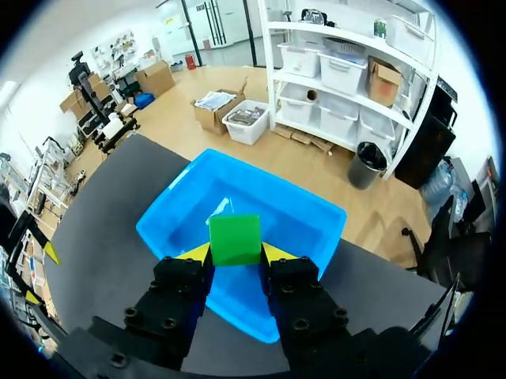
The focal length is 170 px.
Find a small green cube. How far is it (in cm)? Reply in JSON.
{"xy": [234, 234], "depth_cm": 10.1}
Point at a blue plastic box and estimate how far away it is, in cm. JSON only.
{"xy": [301, 224], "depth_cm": 23.5}
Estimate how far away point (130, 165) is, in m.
0.374
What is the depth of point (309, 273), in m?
0.073
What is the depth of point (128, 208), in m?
0.299
